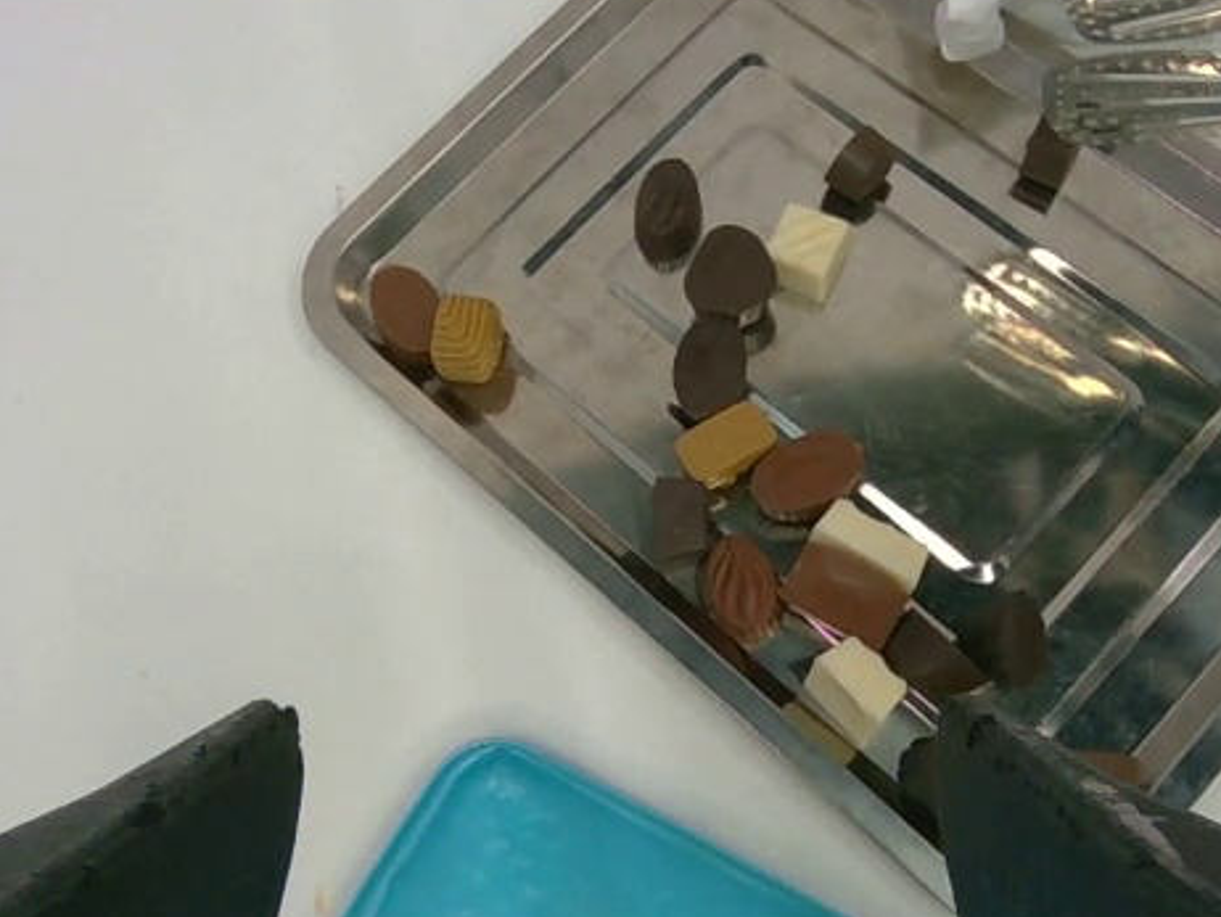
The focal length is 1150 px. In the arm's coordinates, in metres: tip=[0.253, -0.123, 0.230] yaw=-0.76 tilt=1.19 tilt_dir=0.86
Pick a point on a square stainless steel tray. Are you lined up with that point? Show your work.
Square stainless steel tray: pixel (1166, 400)
Spot straight below the gripper: (700, 845)
Error right in the picture ≈ 0.158 m
Error up in the picture ≈ 0.143 m
Picture right, in the arm's axes = (cos(yaw), sin(yaw)) = (cos(-0.76), sin(-0.76)) = (0.725, -0.689)
Picture up, in the arm's axes = (-sin(yaw), cos(yaw)) = (0.689, 0.725)
Move = error right × picture right + error up × picture up = 0.158 × (0.725, -0.689) + 0.143 × (0.689, 0.725) = (0.213, -0.005) m
New position = tip + move = (0.253, -0.123) + (0.213, -0.005) = (0.466, -0.128) m
Distance to move = √(0.213² + (-0.005)²) = 0.213 m
Lined up (within 0.02 m)? 0.213 ≥ 0.02, so no
